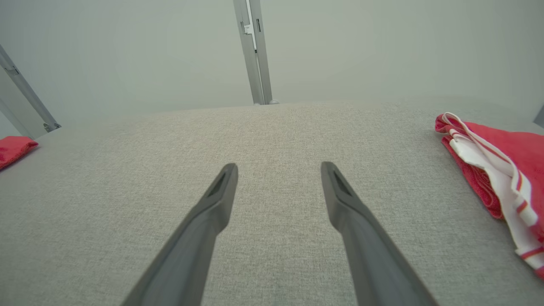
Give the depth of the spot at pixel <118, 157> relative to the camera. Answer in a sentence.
The z-distance from the camera to the spot at pixel <118, 157> is 33.1 centimetres.
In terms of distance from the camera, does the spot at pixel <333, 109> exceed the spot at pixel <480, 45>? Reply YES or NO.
NO.
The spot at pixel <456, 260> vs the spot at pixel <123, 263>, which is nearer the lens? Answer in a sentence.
Of the spot at pixel <456, 260> and the spot at pixel <123, 263>, the camera is closer to the spot at pixel <456, 260>.
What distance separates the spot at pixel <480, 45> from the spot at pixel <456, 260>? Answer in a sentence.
Measured in 3D, the distance from the spot at pixel <480, 45> to the spot at pixel <456, 260> is 75.2 centimetres.
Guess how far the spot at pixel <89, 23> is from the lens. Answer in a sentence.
Judging by eye, the spot at pixel <89, 23> is 68.3 centimetres from the camera.
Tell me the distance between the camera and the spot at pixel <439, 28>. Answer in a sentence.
Looking through the camera, the spot at pixel <439, 28> is about 58.0 centimetres away.
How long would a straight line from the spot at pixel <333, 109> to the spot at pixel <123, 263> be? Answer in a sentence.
The estimated distance from the spot at pixel <123, 263> to the spot at pixel <333, 109> is 37.3 centimetres.
